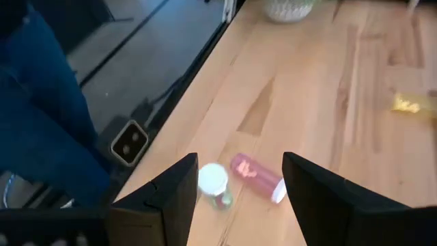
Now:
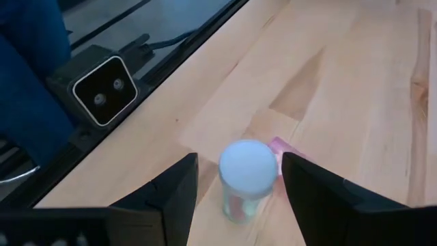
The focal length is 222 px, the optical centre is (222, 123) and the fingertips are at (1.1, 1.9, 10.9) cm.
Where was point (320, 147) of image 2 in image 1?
[271, 154]
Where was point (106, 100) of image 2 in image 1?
[129, 148]
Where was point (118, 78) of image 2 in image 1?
[134, 132]
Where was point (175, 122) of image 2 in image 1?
[175, 152]
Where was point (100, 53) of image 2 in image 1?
[122, 122]
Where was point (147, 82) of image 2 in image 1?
[153, 127]
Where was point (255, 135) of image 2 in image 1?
[228, 152]
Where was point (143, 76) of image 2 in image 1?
[149, 123]
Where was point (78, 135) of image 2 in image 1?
[117, 174]
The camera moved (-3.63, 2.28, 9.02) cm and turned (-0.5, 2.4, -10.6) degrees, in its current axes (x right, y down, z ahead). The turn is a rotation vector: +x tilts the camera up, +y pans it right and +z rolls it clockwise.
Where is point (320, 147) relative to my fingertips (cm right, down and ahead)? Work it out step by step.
Same point in image 1: (271, 154)
Lens distortion: small
Corrected for the turn = (271, 154) rotated by (0.5, -2.4, 10.6) degrees = (255, 159)
Shift in x = 255 - 320 = -65 px
Pixels from centre = 255 - 222 = 33 px
Depth = (focal length × move right - pixels from centre × move ahead) / shift = (222 × (-3.63) - 33 × 9.02) / (-65) = (-805.86 - 297.66) / (-65) = -1103.52 / (-65) = 17.0 cm
Right of the camera = (x - centre x) × depth / focal length = (320 - 222) × 17.0 / 222 = 7.5 cm
Down from the camera = (y - centre y) × depth / focal length = (147 - 123) × 17.0 / 222 = 1.8 cm
Offset = (right, down, depth) - fingertips = (7.5, 1.8, 17.0) - (1.1, 1.9, 10.9) = (6.4, -0.1, 6.1) cm
Between the fingers? no
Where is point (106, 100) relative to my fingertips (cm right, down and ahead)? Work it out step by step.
Same point in image 1: (129, 148)
Lens distortion: small
Corrected for the turn = (129, 148) rotated by (0.5, -2.4, 10.6) degrees = (115, 128)
Shift in y = 128 - 100 = 28 px
Pixels from centre = 128 - 123 = 5 px
Depth = (focal length × move down - pixels from centre × move ahead) / shift = (222 × 2.28 - 5 × 9.02) / 28 = (506.16 - 45.1) / 28 = 461.06 / 28 = 16.5 cm
Right of the camera = (x - centre x) × depth / focal length = (106 - 222) × 16.5 / 222 = -8.6 cm
Down from the camera = (y - centre y) × depth / focal length = (100 - 123) × 16.5 / 222 = -1.7 cm
Offset = (right, down, depth) - fingertips = (-8.6, -1.7, 16.5) - (1.1, 1.9, 10.9) = (-9.7, -3.6, 5.6) cm
Between the fingers? no
